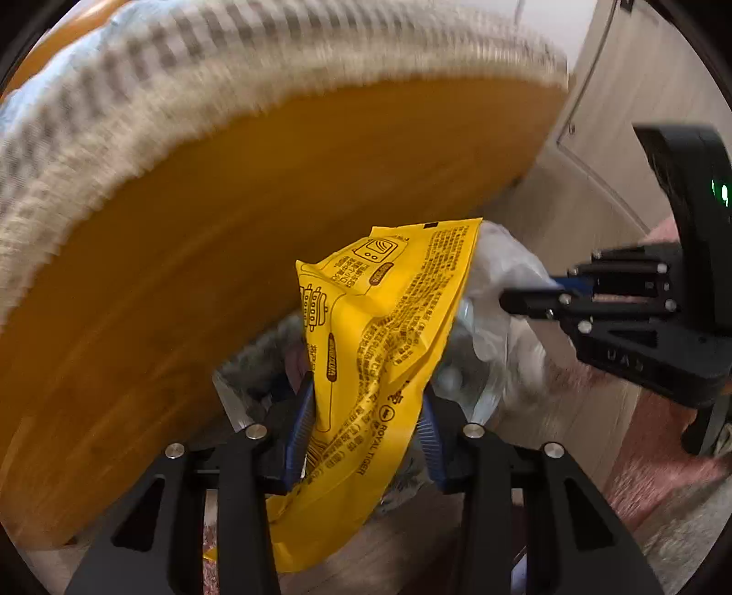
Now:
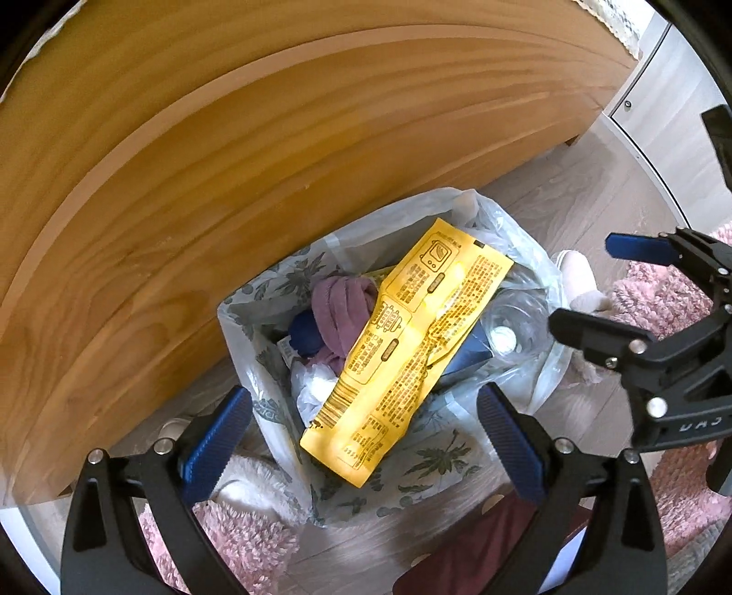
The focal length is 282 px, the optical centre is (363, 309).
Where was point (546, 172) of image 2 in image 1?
[493, 217]
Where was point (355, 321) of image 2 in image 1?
hidden
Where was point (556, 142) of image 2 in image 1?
[497, 189]
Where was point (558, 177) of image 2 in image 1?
[505, 220]
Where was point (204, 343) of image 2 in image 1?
[201, 403]
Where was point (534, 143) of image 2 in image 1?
[472, 198]
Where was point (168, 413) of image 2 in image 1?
hidden
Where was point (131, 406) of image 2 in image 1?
[139, 458]
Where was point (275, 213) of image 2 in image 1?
[250, 304]
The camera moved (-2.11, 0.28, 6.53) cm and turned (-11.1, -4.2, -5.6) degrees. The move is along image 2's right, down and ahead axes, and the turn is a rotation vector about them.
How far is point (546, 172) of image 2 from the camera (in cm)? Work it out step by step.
In image 1: (493, 217)
Lens distortion: too large to triangulate
Depth by eye ≈ 49.0 cm
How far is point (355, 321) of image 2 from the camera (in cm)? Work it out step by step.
In image 1: hidden, so can't triangulate
Depth by eye ≈ 22.9 cm
